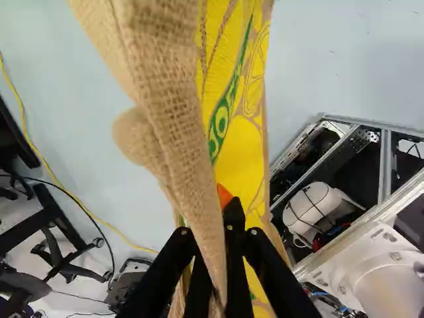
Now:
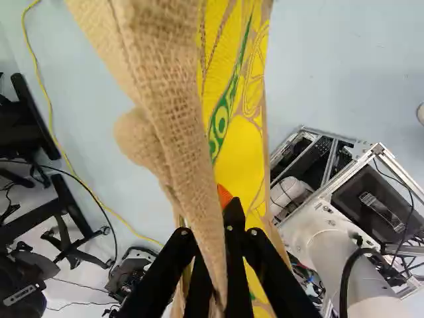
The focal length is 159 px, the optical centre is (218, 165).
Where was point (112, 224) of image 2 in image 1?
[105, 236]
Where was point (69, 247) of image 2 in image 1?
[62, 261]
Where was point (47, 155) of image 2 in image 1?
[25, 163]
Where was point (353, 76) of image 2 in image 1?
[383, 50]
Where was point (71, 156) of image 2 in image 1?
[52, 164]
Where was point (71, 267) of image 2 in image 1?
[67, 282]
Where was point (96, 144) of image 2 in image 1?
[77, 148]
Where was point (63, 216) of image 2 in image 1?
[51, 229]
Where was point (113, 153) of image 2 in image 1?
[98, 157]
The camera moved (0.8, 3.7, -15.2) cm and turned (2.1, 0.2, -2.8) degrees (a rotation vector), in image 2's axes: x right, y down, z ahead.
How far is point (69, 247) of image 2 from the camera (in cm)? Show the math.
Match in image 1: (62, 261)
Lens distortion: too large to triangulate
Estimated depth ~ 122.1 cm
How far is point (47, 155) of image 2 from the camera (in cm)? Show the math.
Match in image 1: (25, 163)
Lens distortion: too large to triangulate
Estimated depth ~ 110.2 cm
